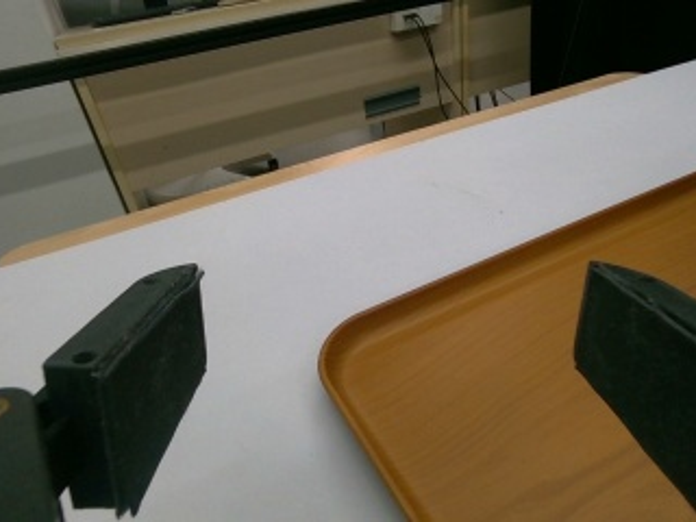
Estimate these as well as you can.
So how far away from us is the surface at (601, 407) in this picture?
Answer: Roughly 17.8 centimeters.
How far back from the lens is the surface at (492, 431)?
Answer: Roughly 17.6 centimeters.
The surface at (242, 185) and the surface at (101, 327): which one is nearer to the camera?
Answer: The surface at (101, 327).
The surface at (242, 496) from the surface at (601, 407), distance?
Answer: Roughly 13.7 centimeters.
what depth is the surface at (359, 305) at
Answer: Roughly 25.7 centimeters.
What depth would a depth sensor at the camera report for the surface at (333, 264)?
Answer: Roughly 29.7 centimeters.
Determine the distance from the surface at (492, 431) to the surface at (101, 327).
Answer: Roughly 15.0 centimeters.
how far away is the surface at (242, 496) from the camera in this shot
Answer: Roughly 16.9 centimeters.
